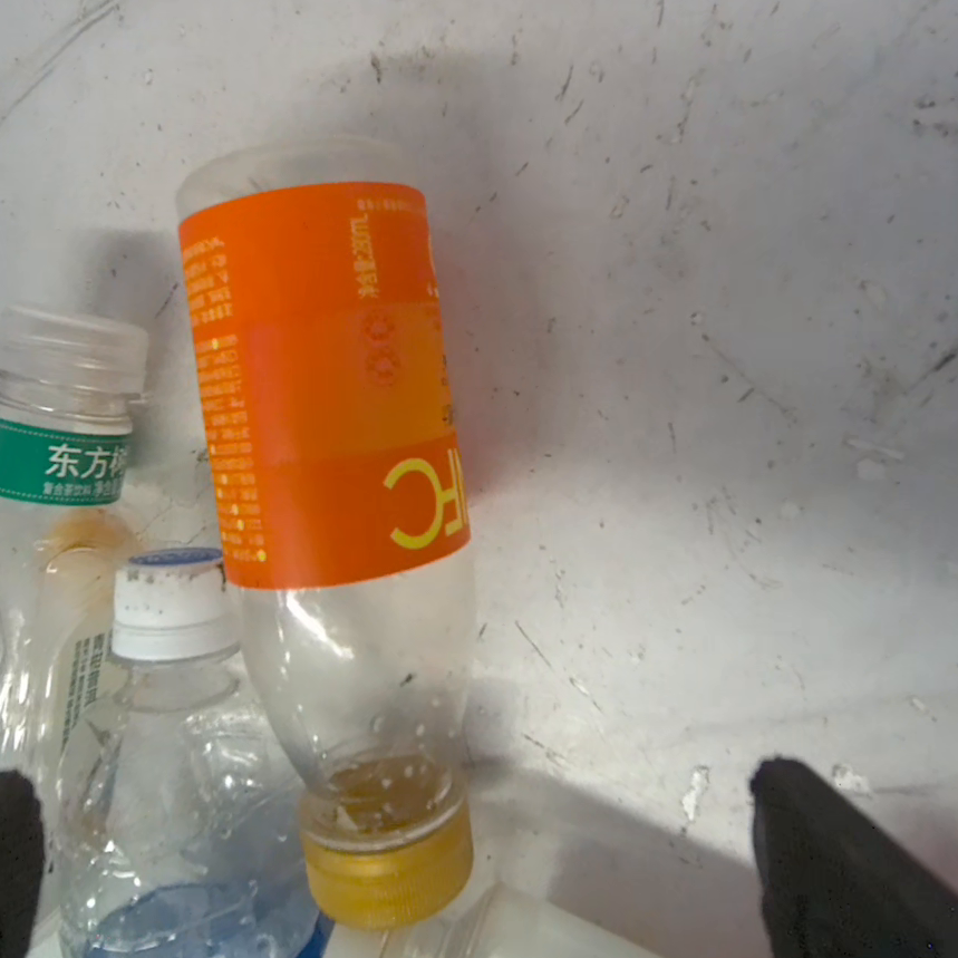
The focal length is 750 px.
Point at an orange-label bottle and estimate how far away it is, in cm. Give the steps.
Position in the image: (306, 262)
Edge pixels: (202, 401), (445, 368)
Apparent size = √((445 - 202)² + (401 - 368)²) = 245 px
Physical size ≈ 5.3 cm
Distance from the camera = focal length × physical size / apparent size = 750 × 5.3 / 245 = 16.2 cm
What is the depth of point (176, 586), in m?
0.18
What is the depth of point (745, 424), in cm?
17.4
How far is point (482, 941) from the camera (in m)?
0.16
